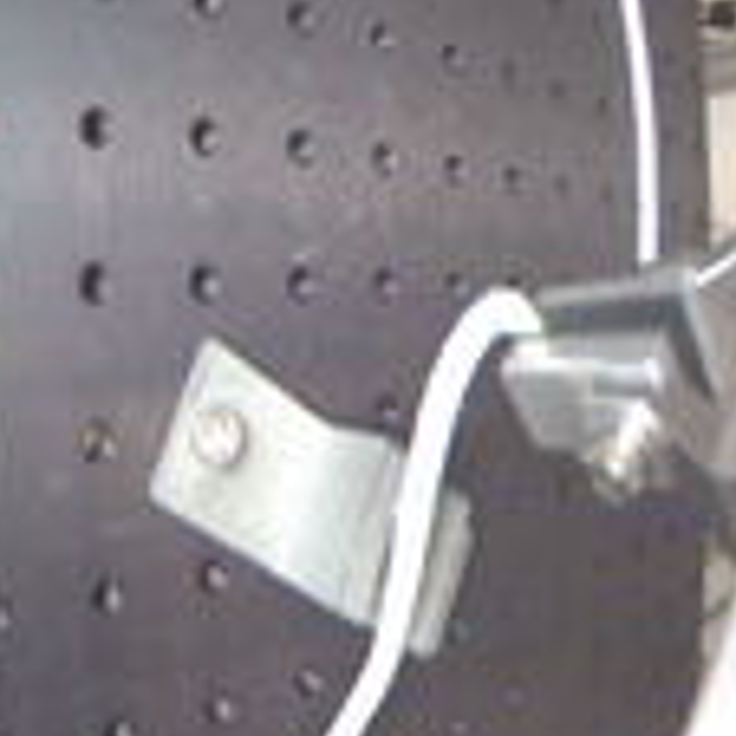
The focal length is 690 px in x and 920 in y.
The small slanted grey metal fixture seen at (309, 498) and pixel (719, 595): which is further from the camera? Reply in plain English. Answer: Pixel (719, 595) sits farther back.
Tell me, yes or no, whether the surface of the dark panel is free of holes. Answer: No, it has rows of holes.
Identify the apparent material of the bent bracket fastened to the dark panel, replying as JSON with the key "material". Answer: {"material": "metal"}
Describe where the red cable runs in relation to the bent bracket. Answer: The cable is white, not red, and it passes in front of the right end of the bent bracket.
